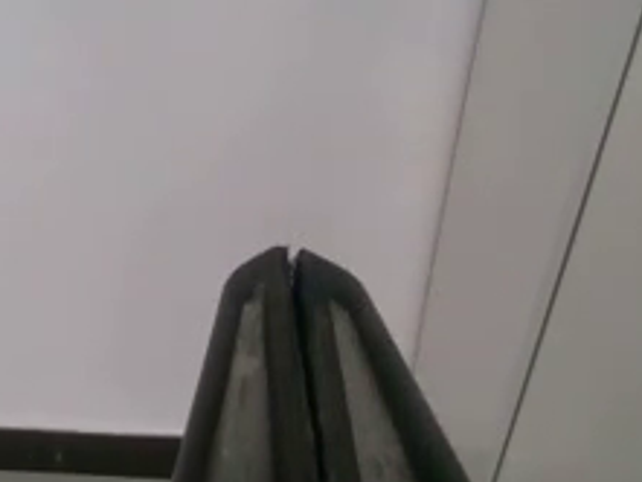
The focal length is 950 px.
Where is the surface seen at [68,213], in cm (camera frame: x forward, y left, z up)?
(93.7, 25.7, 2.8)

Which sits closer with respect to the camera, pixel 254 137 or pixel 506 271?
pixel 506 271

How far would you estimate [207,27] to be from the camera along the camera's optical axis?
84.0cm

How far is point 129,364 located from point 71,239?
0.18m

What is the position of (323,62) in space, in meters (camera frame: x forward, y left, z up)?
(0.868, 0.002, 0.158)

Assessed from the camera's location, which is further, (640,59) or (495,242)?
(495,242)

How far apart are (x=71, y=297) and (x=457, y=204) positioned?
16.42 inches

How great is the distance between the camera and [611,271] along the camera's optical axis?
63.4cm

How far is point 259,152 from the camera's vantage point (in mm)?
915

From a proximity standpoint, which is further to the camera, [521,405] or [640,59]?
[521,405]

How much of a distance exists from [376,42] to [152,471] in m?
0.59

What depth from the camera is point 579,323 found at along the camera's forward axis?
660 mm

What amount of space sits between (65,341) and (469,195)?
475 millimetres

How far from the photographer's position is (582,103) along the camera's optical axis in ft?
1.97

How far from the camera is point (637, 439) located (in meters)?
0.74

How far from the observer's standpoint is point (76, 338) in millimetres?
1031

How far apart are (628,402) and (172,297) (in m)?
0.49

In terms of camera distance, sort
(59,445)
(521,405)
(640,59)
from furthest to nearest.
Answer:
1. (59,445)
2. (521,405)
3. (640,59)

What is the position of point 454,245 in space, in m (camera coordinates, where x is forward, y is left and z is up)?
(0.892, -0.118, -0.006)

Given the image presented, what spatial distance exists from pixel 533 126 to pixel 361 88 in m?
0.23

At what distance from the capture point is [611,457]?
747mm

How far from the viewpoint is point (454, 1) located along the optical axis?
84.5 centimetres

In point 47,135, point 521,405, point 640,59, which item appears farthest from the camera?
point 47,135
